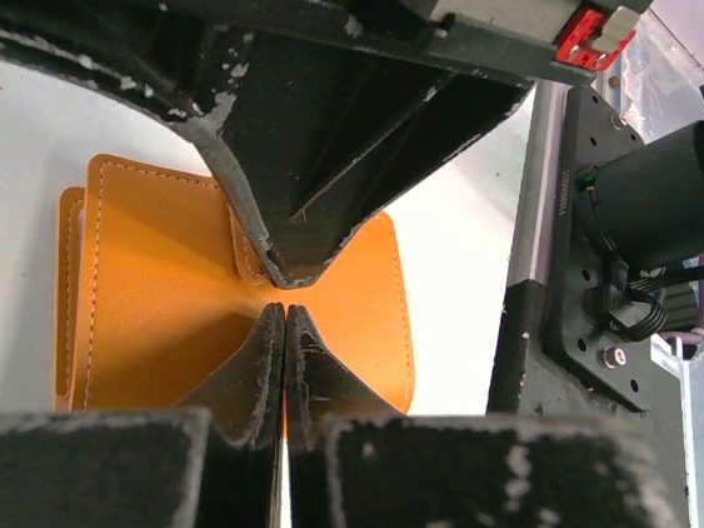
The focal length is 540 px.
> What's the camera's distance to the surface at x=328, y=64?
Roughly 3.5 inches
> Distance of the surface at x=605, y=338 from the lens?
Roughly 10.8 inches
> The surface at x=329, y=214 is how far from the surface at x=605, y=338?
Roughly 8.0 inches
> I'd like to know the distance between the surface at x=514, y=275 and the surface at x=88, y=382.
Roughly 8.2 inches
> Let me know the depth of the surface at x=329, y=214.
Roughly 4.9 inches
> Say the depth of the surface at x=660, y=152.
Roughly 10.8 inches
> From where this photo was taken, how far away is the surface at x=195, y=404?
Roughly 3.1 inches
